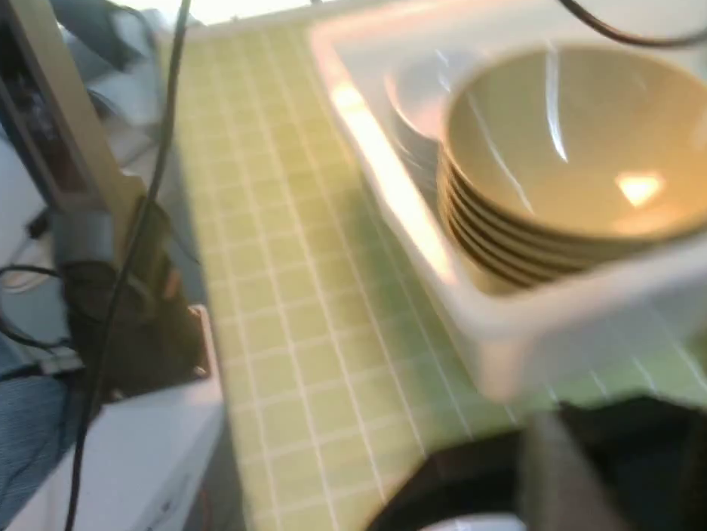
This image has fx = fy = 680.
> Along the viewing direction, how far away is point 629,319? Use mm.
448 millimetres.
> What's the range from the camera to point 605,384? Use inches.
20.1 inches.
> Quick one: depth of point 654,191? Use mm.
518 millimetres.
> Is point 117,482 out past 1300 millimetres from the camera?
No.
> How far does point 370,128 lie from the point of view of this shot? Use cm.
54.2 centimetres.
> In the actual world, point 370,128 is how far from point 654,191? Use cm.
22.2 centimetres.
